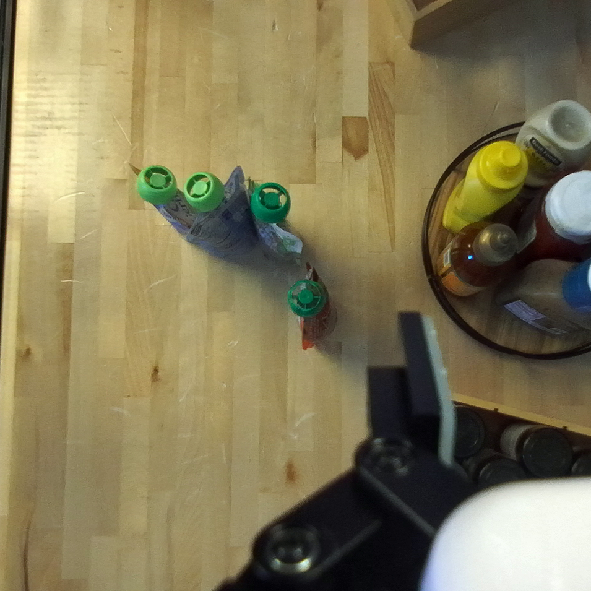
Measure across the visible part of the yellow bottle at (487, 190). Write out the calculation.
Real span ≈ 4.2 cm
Endpoints: (464, 176), (507, 202)
Apparent span = √((507 − 464)² + (202 − 176)²) = 50 px
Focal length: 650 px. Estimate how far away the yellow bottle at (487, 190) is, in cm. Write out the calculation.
Distance from the camera = focal length × real span / apparent span = 650 × 4.2 / 50 = 54.6 cm
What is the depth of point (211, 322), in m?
0.680
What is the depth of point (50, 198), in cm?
68.9
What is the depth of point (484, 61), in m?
0.705
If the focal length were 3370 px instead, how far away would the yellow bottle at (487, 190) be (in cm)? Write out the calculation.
Distance from the camera = focal length × real span / apparent span = 3370 × 4.2 / 50 = 283.1 cm
